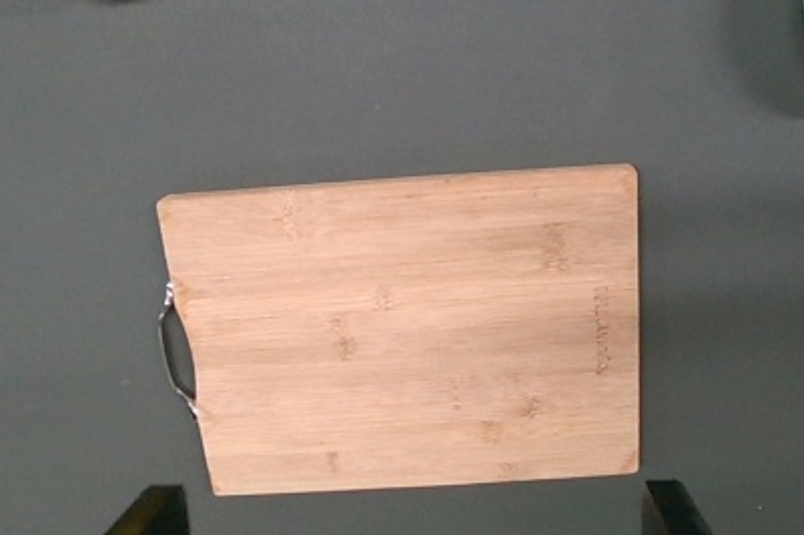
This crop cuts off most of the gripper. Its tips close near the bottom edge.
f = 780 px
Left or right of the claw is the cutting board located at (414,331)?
Left.

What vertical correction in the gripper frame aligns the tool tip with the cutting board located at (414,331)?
Down: 3.9 centimeters.

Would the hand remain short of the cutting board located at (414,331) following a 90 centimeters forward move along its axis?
No.

